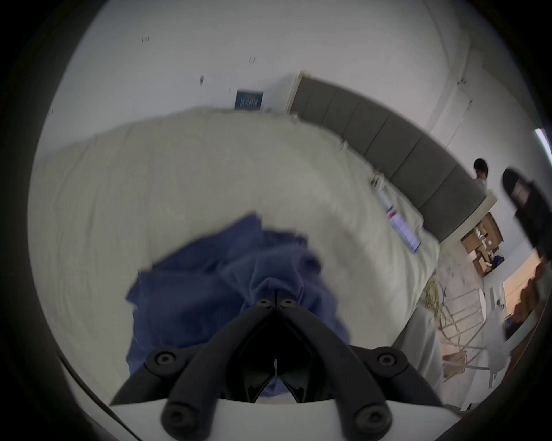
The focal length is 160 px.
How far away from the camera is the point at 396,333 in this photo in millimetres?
223

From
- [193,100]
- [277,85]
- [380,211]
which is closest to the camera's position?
[380,211]

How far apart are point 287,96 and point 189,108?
2.164ft

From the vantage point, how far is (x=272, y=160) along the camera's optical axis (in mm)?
442

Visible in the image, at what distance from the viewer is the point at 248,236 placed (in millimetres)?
254

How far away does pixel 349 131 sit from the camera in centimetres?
62.3

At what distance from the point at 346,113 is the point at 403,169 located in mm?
367

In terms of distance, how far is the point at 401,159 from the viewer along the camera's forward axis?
1.542ft

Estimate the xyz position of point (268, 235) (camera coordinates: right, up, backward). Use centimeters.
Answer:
(-1.4, -2.4, -26.8)

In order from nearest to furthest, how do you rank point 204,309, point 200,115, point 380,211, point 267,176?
1. point 204,309
2. point 267,176
3. point 380,211
4. point 200,115

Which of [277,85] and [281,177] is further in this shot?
[277,85]

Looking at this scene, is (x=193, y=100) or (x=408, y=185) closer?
(x=408, y=185)

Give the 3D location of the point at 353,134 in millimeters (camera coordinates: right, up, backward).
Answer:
(346, 387, -613)

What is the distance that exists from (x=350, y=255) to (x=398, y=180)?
0.434 m

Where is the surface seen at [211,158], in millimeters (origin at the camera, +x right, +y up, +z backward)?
(-168, 162, -382)

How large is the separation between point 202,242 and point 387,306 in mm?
373

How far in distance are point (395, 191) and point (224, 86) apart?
101.5 centimetres

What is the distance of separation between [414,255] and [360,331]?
0.328 metres

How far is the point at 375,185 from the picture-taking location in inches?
19.72

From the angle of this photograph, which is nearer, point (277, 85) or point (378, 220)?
point (378, 220)

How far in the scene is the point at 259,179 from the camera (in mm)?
376

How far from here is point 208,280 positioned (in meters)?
0.189

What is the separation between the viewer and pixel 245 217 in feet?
0.953
